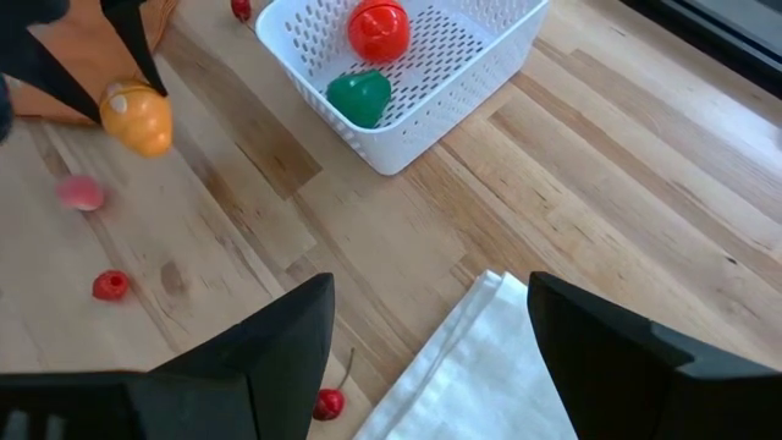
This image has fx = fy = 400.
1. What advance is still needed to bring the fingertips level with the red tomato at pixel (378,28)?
271mm
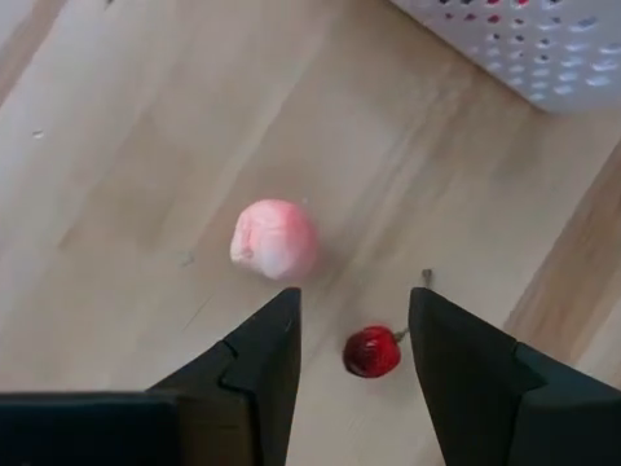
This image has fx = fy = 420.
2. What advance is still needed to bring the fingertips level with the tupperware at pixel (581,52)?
42mm
